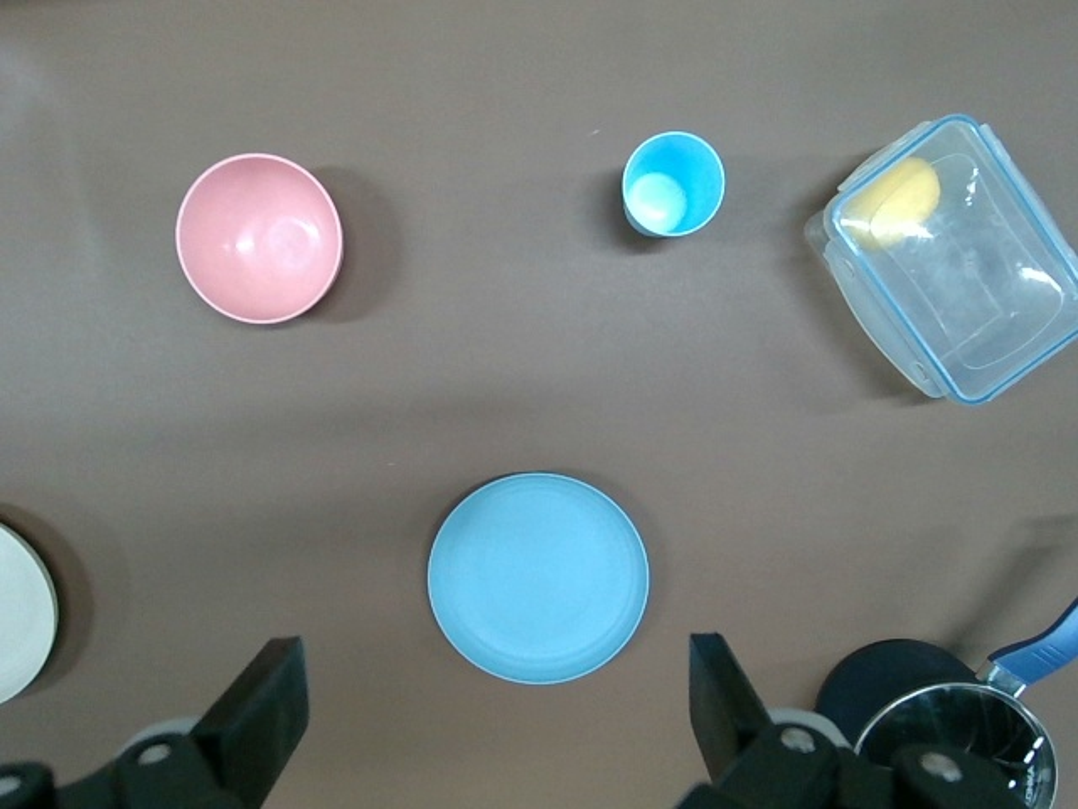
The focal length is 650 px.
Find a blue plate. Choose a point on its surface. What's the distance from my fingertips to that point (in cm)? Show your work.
Where the fingertips would meet: at (500, 644), depth ≈ 16.4 cm
Blue plate: at (536, 578), depth ≈ 60.6 cm
Ahead = object depth - fingertip depth = 60.6 - 16.4 = 44.2 cm
Right of the fingertips ≈ 0.4 cm
Down from the fingertips ≈ 10.0 cm
Distance = √(ahead² + right² + down²) = √(44.2² + 0.4² + 10.0²) = 45.3 cm
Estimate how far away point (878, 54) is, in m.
0.537
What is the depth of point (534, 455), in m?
0.593
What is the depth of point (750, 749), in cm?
10.6
